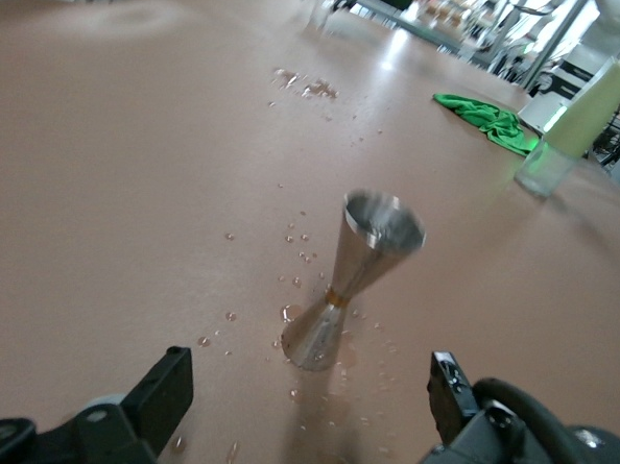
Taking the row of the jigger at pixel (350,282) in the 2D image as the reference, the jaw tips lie below it.
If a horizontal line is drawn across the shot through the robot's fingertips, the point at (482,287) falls above it.
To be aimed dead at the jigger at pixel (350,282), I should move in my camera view up.
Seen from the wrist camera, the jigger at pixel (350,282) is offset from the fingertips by 1.8 cm right.
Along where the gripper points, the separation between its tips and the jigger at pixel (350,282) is 7.6 cm.
